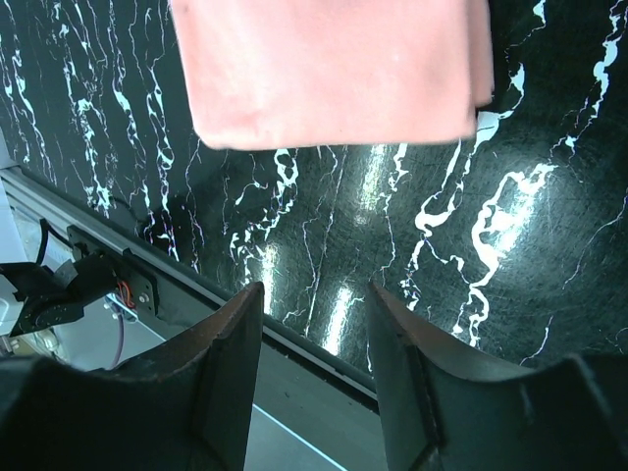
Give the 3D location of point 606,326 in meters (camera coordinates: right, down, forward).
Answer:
(0.184, 0.055, 0.242)

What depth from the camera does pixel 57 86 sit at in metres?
0.466

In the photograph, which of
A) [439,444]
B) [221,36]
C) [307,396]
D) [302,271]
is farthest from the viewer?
[307,396]

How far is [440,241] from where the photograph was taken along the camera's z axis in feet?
0.918

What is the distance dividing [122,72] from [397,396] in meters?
0.427

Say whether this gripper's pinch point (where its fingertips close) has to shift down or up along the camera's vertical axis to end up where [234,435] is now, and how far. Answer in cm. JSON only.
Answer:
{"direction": "down", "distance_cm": 3.0}

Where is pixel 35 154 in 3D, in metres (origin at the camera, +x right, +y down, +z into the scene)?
(-0.422, -0.128, 0.569)

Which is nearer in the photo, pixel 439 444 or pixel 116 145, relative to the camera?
pixel 439 444

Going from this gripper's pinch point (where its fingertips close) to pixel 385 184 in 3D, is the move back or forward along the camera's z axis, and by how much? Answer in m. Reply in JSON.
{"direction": "forward", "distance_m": 0.136}

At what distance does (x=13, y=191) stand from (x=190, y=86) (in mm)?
575

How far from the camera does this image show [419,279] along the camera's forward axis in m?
0.302

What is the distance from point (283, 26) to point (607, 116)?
19.8cm

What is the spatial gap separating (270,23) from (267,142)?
8.5cm

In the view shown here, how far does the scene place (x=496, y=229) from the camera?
255 mm

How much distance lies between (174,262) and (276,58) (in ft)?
1.013

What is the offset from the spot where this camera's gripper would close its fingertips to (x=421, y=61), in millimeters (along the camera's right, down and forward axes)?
(61, -121, 68)

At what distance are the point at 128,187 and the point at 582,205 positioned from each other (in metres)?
0.464

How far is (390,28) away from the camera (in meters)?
0.220

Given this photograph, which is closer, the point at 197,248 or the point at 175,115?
the point at 175,115

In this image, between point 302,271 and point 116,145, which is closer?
point 302,271

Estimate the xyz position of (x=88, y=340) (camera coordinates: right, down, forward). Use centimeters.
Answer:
(-46.7, 20.7, 77.6)

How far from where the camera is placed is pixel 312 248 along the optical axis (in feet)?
1.145

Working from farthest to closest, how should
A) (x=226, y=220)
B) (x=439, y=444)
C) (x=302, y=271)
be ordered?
1. (x=226, y=220)
2. (x=302, y=271)
3. (x=439, y=444)

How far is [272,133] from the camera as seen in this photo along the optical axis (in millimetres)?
295

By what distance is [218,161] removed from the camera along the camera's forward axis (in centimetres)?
36.8

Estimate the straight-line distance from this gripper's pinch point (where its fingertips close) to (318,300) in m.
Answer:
0.227

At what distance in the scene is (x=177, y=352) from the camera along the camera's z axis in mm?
81
